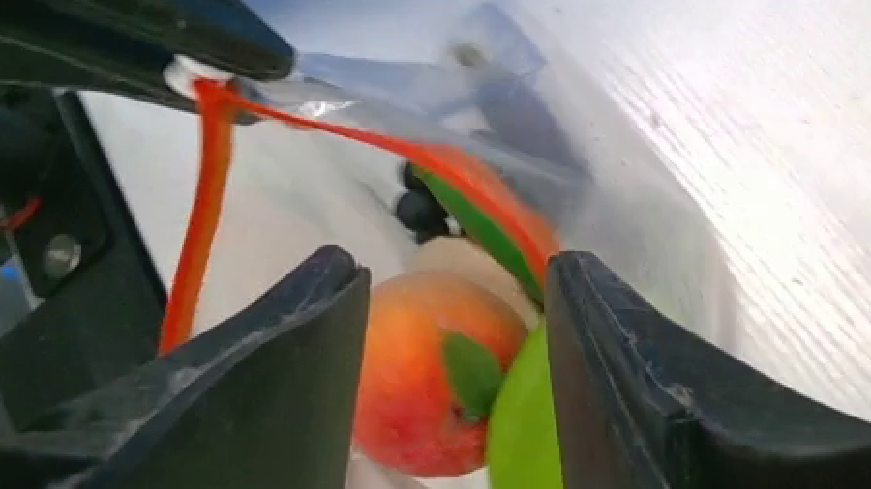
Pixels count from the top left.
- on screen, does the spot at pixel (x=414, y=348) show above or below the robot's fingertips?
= Below.
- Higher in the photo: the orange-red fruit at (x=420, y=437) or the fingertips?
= The fingertips.
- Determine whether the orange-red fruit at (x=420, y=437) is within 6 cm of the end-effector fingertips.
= Nope.
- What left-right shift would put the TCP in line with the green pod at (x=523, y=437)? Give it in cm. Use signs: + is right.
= 2.1
